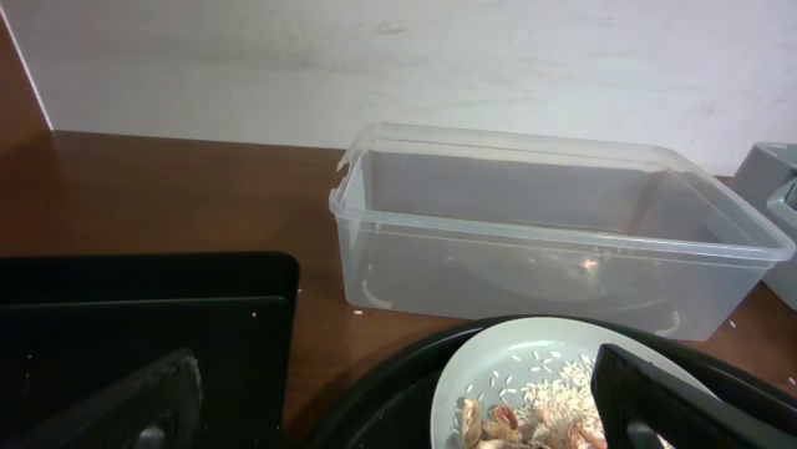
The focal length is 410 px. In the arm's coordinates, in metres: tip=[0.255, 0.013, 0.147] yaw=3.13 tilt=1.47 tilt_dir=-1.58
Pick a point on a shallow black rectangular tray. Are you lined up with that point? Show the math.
Shallow black rectangular tray: pixel (138, 313)
Going straight down, the gripper lands: below the image
Offset right in the image ≈ -0.196 m
Offset up in the image ≈ 0.166 m
Image right, in the arm's axes = (cos(yaw), sin(yaw)) = (cos(3.13), sin(3.13)) = (-1.000, 0.012)
Image up, in the arm's axes = (-sin(yaw), cos(yaw)) = (-0.012, -1.000)
Move = offset right × image right + offset up × image up = -0.196 × (-1.000, 0.012) + 0.166 × (-0.012, -1.000) = (0.194, -0.168) m
New position = tip + move = (0.255, 0.013) + (0.194, -0.168) = (0.449, -0.155) m
Distance to move = √(0.194² + (-0.168)²) = 0.257 m
Lined up (within 0.02 m)? 0.257 ≥ 0.02, so no
